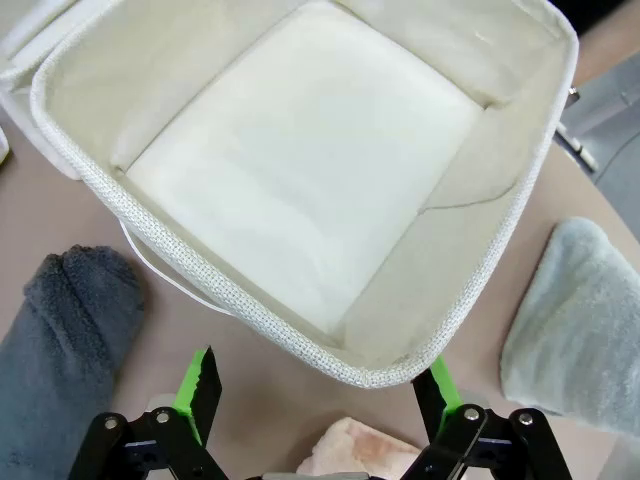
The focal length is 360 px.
Input: Is it the case that the spot @ column 575, row 320 lies farther from the camera than the spot at pixel column 178, row 452?
Output: yes
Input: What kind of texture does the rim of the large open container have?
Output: The rim has a coarse, woven fabric texture.
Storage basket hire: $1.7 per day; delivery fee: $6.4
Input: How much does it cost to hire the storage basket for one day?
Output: Hiring the storage basket costs $1.7 per day.
Input: Distance between the spot at pixel column 450, row 212 and the spot @ column 575, row 320 please
[centimeters] No need to be exact.
Output: 12 cm
Input: Does the spot at pixel column 18, row 173 sit beyond the 40 cm mark from the camera?
Output: no
Input: Based on this photo, what's the distance between the spot at pixel column 561, row 186 and the spot at pixel column 274, row 196 (centimeters)? No need to be exact.
Output: 29 cm
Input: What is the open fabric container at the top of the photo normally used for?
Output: It is normally used for storing and organising household items.
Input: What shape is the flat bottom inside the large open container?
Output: Roughly rectangular
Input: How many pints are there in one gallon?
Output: There are eight pints in one gallon.
